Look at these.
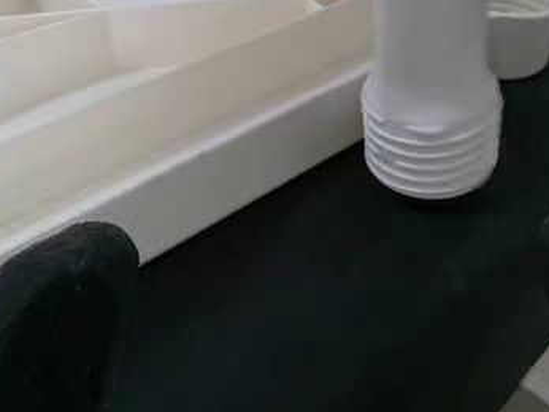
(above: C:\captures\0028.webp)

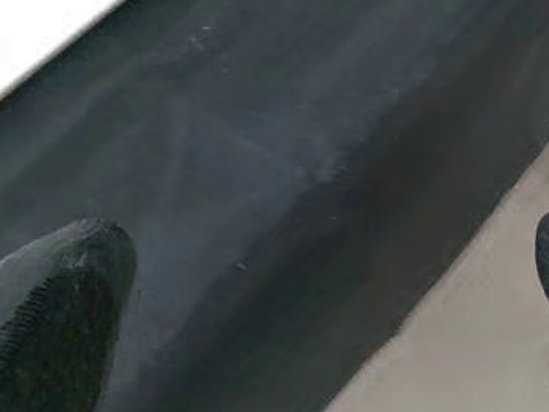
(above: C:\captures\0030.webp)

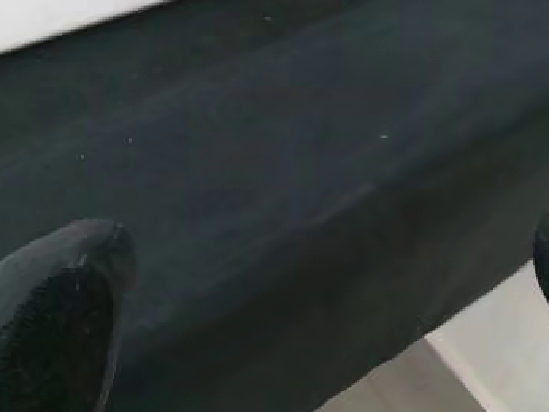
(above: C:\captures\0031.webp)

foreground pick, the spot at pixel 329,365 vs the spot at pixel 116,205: spot at pixel 116,205
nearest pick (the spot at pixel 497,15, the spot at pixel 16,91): spot at pixel 16,91
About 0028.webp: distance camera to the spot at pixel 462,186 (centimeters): 25
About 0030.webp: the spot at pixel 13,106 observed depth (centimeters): 21
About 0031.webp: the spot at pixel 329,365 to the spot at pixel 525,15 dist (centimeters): 18
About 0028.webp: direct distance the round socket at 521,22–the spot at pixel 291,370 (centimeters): 20
